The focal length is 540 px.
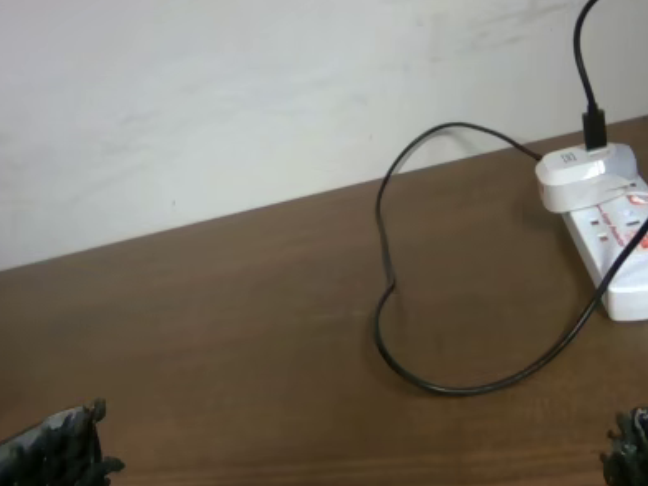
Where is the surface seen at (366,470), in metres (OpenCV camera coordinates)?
(0.023, 0.122, 0.287)

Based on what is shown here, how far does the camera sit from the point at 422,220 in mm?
499

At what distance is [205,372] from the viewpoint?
1.357 ft

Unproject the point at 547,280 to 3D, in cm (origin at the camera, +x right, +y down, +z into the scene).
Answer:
(15.8, 2.6, 36.7)

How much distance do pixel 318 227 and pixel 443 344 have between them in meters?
0.245

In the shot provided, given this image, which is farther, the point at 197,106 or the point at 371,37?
the point at 197,106

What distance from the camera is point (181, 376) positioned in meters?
0.421

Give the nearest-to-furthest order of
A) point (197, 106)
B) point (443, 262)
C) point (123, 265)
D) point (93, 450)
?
1. point (93, 450)
2. point (443, 262)
3. point (197, 106)
4. point (123, 265)

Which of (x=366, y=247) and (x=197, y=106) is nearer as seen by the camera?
(x=366, y=247)

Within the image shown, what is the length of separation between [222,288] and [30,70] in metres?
0.351

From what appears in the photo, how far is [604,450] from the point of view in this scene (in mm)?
248

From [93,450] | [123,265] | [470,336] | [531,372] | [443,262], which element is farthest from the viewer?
[123,265]

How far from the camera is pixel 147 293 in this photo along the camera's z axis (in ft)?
1.851

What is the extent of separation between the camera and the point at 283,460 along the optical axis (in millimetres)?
314

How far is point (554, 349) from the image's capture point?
308 mm

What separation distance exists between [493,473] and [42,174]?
64.4cm

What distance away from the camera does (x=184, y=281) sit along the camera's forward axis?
21.99 inches

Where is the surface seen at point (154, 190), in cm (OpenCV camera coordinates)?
(-20.7, -6.4, 67.5)

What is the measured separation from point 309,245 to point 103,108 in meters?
0.303

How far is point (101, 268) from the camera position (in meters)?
0.667

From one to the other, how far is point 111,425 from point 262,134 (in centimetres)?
34.4

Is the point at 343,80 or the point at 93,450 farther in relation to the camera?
the point at 343,80

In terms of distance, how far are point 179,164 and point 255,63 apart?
0.515ft
